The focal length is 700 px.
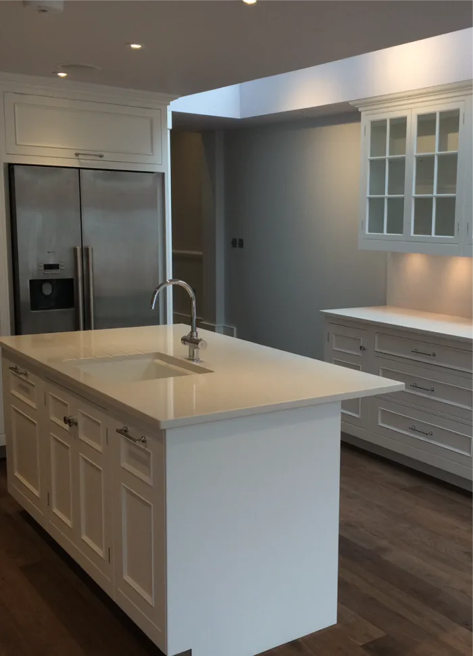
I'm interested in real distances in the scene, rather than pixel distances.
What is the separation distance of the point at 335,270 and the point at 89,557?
11.2ft

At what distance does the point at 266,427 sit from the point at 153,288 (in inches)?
103

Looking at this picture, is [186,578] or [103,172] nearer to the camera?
[186,578]

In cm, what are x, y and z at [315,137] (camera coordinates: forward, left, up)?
(548, -63, 150)

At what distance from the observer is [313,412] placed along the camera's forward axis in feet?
7.68

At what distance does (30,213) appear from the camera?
4160mm

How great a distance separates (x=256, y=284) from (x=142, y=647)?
4.35 m

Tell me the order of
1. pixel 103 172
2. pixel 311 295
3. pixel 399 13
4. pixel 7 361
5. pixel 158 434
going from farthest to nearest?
pixel 311 295, pixel 103 172, pixel 7 361, pixel 399 13, pixel 158 434

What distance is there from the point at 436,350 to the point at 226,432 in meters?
2.01

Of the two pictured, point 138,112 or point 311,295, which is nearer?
point 138,112

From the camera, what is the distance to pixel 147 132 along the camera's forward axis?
459cm

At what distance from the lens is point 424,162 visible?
4148 millimetres

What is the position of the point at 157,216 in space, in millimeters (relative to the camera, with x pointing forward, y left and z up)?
(4688, 530, 750)

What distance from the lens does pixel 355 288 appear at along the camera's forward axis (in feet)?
17.3

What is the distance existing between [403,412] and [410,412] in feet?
0.19

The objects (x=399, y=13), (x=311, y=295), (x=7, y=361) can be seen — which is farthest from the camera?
(x=311, y=295)

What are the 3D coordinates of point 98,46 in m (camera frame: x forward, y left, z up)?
(3.27, 0.65, 1.32)

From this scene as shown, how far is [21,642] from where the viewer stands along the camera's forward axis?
2416 millimetres

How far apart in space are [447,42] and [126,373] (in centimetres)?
258

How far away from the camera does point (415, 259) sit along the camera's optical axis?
467 centimetres

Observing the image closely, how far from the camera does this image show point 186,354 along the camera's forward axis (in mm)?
3027

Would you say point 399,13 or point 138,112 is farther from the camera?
point 138,112

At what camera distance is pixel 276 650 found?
2.36 m
